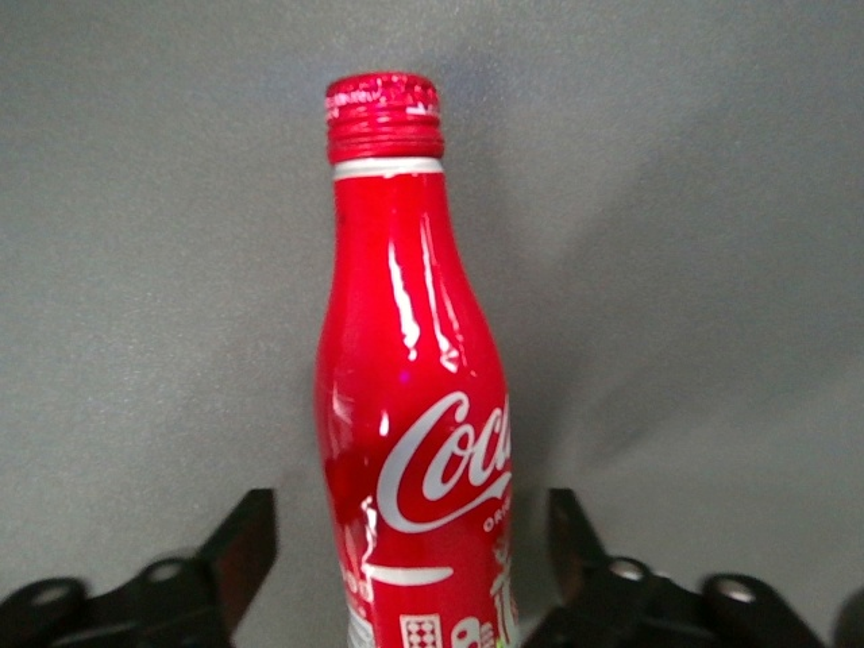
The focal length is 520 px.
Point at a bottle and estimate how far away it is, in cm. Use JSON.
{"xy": [409, 377], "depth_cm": 11.1}
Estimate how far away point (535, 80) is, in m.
0.146
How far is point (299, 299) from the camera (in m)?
0.159
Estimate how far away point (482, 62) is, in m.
0.145
